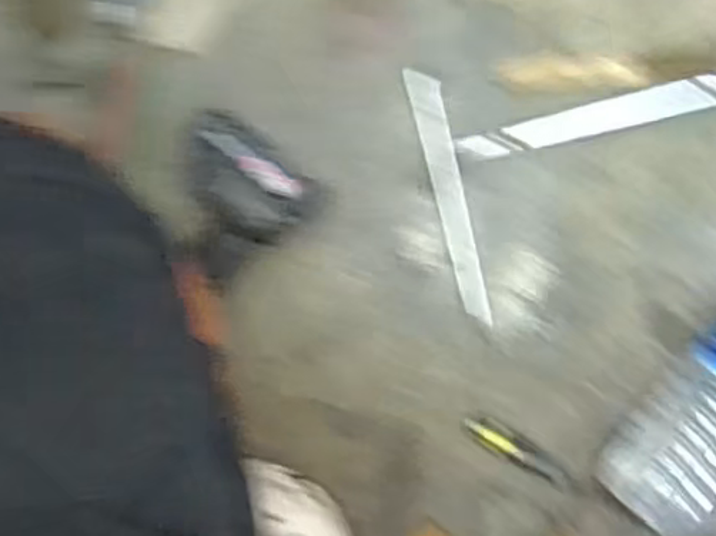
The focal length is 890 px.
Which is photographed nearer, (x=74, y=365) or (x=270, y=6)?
(x=74, y=365)

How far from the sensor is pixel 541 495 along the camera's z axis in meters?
0.765

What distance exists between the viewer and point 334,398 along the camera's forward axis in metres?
0.780

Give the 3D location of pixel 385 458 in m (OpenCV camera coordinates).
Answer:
(0.025, 0.164, 0.778)

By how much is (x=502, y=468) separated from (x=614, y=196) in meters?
0.253

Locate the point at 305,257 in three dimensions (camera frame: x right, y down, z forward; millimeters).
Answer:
(-45, -10, 775)

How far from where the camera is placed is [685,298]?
29.64 inches

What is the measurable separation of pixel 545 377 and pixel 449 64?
0.283 m

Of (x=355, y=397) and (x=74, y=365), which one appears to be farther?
(x=355, y=397)

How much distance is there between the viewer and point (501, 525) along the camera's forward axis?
0.770m

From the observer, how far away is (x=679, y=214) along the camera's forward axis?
0.754 m

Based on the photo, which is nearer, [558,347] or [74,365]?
[74,365]

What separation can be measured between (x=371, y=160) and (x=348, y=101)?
0.185 ft

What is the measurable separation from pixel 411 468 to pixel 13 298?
0.410 meters

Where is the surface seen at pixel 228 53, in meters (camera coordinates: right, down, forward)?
(-0.113, -0.189, 0.780)

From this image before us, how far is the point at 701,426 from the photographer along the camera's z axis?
0.708 meters

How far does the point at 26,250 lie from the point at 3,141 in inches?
2.41

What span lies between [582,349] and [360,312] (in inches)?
7.66

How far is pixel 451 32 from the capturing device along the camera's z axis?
77.0 cm

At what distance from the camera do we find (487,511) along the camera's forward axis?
2.526ft

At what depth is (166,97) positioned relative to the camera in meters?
0.774
